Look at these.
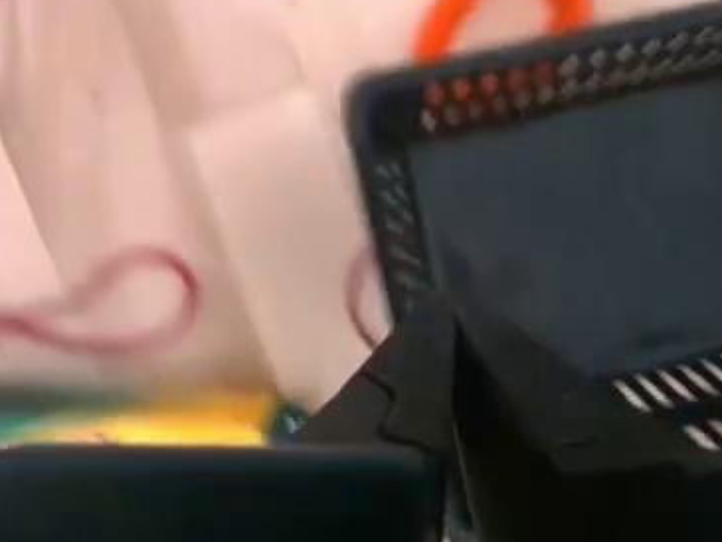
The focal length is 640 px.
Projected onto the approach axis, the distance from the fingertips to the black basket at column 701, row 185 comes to 9.7 cm.
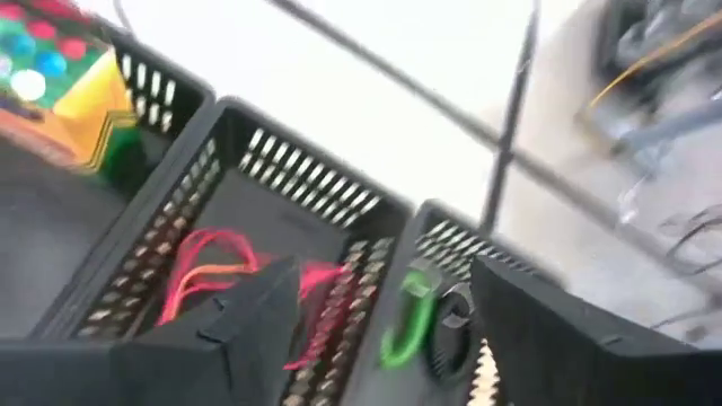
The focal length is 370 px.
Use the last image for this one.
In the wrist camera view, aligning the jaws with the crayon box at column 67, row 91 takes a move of 9.2 cm left and 5.0 cm up.
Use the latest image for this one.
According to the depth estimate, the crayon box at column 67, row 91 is 10.2 cm from the camera.
